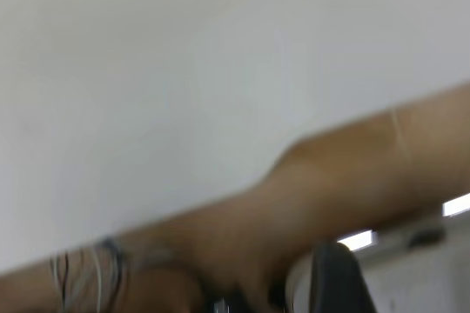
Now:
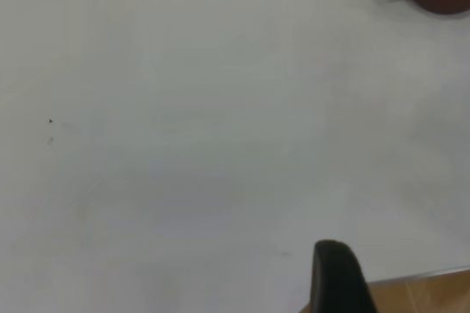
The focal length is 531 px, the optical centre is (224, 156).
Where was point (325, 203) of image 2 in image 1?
[286, 45]
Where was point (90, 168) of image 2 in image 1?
[8, 42]
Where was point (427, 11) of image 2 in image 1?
out of view
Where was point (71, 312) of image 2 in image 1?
[31, 207]
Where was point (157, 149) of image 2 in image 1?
[82, 6]
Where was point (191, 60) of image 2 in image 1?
out of view
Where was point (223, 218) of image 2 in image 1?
[175, 81]
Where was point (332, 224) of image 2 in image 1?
[297, 69]
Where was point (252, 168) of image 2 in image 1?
[199, 15]
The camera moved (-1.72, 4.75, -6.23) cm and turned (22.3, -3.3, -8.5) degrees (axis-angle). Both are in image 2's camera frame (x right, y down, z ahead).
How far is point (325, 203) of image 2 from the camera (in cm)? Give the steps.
Same point in image 1: (286, 45)
Lens distortion: small
With the camera's turn undone = (286, 45) rotated by (-22.3, 3.3, 8.5) degrees = (318, 266)
Shift in y = 266 − 203 = 63 px
Pixels from centre = 266 − 156 = 110 px
Depth = (focal length × move down − pixels from centre × move ahead) / shift = (531 × 4.75 − 110 × (-6.23)) / 63 = (2522.25 − (-685.3)) / 63 = 3207.55 / 63 = 50.9 cm
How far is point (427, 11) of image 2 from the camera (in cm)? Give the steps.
Same point in image 1: out of view, so can't triangulate
Depth ≈ 59.8 cm
